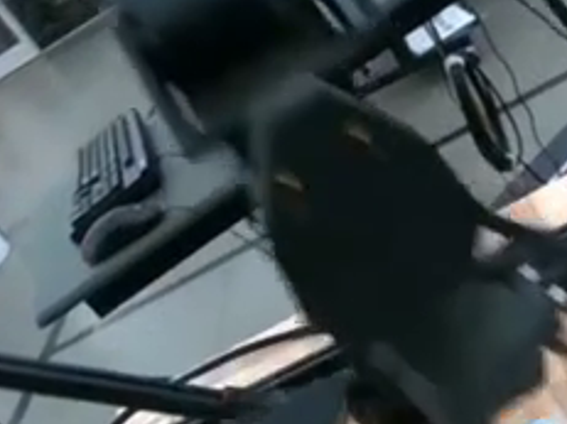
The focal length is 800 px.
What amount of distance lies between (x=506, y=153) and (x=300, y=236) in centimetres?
144.9

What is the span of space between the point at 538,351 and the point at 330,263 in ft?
0.33

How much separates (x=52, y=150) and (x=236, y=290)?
2.63m

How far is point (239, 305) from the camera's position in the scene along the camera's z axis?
281.3cm

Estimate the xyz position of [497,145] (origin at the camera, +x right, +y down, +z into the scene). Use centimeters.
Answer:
(42.7, -13.2, 155.5)

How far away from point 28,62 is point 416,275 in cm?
584.6

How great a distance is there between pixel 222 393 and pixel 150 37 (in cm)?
44.1

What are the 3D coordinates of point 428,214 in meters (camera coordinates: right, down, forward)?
(0.042, 0.001, 0.227)

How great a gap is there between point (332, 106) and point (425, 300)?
68mm

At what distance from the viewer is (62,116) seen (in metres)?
5.29

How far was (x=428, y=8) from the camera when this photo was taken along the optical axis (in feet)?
3.53

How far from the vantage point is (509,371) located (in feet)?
0.89

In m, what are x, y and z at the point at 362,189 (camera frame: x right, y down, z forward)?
(0.023, -0.006, 0.223)

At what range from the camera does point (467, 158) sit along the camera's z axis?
2.80 metres

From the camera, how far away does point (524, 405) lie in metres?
0.55

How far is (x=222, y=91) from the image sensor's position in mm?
272

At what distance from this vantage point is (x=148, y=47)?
0.897ft

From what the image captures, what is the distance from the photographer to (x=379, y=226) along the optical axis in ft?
0.74
